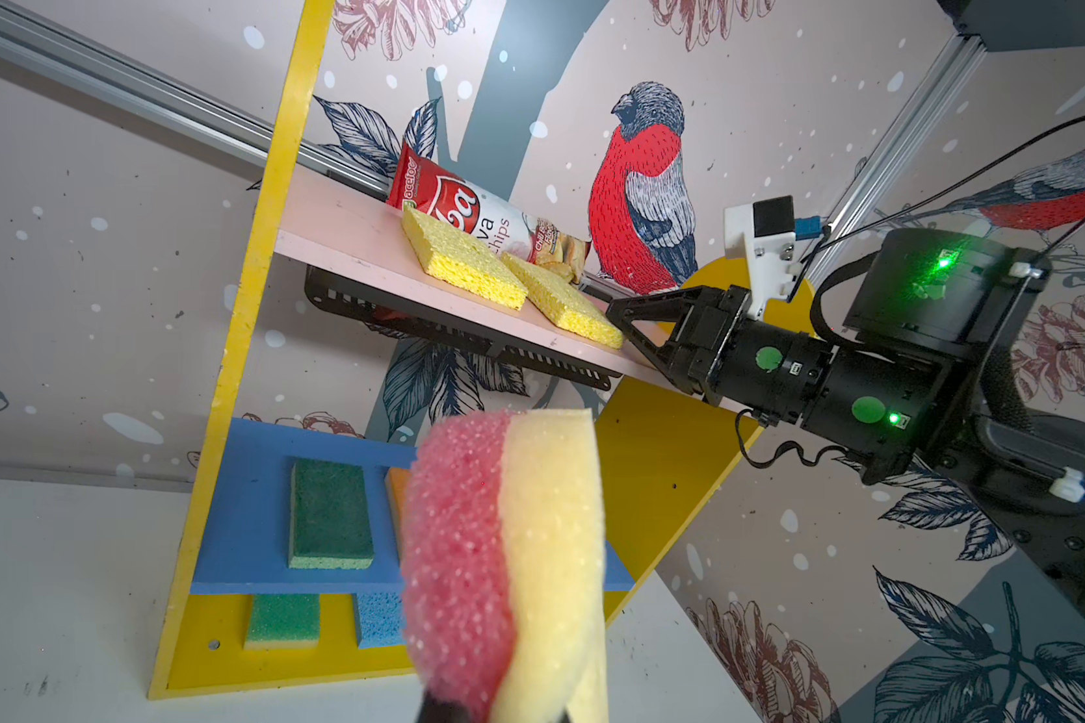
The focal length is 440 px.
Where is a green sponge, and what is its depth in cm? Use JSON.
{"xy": [331, 540], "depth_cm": 39.3}
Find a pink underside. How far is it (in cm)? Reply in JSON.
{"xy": [457, 610], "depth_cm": 7.3}
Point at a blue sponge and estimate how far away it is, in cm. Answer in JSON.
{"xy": [379, 607], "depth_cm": 51.5}
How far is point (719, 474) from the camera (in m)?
0.500
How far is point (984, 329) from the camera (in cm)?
23.8
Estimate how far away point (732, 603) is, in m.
0.810
